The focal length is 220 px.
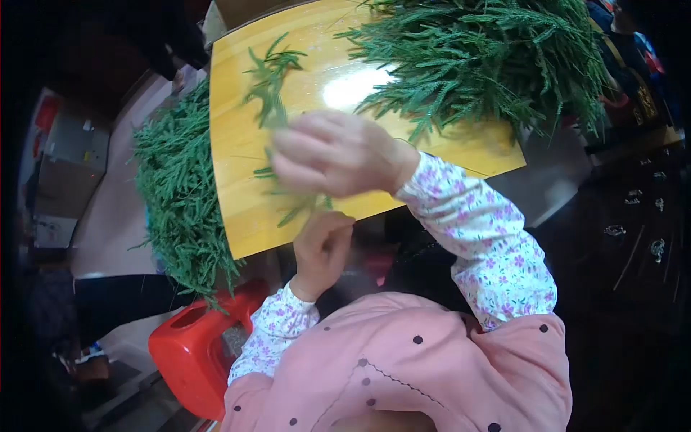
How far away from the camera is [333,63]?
0.354 meters

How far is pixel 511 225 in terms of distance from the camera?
8.55 inches

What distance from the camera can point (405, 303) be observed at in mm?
333

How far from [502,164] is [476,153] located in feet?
0.203

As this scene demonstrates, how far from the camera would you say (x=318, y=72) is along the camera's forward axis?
34.8 centimetres

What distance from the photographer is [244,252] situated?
0.349 meters

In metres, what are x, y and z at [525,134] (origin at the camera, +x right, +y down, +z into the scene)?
(0.848, -0.430, 0.814)

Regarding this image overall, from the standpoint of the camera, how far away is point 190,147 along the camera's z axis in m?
0.449

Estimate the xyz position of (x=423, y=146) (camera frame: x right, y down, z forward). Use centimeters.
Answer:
(11.4, -12.5, 35.3)

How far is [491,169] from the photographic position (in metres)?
0.350

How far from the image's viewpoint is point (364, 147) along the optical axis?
6.68 inches

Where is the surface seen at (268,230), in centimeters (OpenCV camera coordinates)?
(-14.6, 1.8, 34.9)

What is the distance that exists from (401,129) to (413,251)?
0.233m

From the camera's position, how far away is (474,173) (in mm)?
351
